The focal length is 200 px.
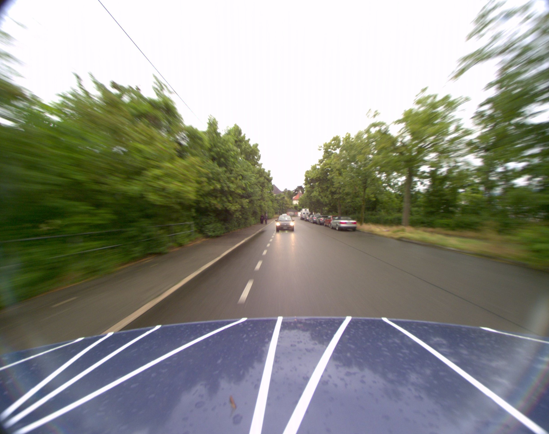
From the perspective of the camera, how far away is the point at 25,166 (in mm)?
3622

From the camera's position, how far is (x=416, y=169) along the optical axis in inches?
543

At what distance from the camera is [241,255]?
831 cm

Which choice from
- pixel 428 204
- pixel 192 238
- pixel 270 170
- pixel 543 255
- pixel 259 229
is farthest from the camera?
pixel 270 170

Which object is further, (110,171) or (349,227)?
(349,227)

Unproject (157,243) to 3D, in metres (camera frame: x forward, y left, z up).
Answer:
(7.65, 4.29, -0.99)

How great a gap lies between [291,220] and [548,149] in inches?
668

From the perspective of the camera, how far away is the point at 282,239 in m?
13.4

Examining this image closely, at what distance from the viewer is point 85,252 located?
4.97 meters

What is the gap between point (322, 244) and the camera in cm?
1045

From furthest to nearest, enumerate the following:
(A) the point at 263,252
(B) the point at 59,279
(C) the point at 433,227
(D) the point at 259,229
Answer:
1. (D) the point at 259,229
2. (C) the point at 433,227
3. (A) the point at 263,252
4. (B) the point at 59,279

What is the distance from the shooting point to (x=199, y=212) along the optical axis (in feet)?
39.4

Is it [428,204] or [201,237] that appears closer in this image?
[201,237]

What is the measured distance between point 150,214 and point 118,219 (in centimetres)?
83

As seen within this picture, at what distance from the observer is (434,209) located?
1628 centimetres

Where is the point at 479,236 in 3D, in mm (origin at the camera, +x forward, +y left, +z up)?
(11393, -11897, -1131)

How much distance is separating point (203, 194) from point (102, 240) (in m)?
5.54

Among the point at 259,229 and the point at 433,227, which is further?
the point at 259,229

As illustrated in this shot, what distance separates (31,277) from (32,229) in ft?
3.34

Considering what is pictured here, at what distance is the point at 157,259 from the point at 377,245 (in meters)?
10.0

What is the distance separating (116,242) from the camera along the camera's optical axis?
618cm

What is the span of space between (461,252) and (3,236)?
12727 mm

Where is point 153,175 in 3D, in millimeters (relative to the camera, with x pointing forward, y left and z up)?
(6476, 3785, 1310)
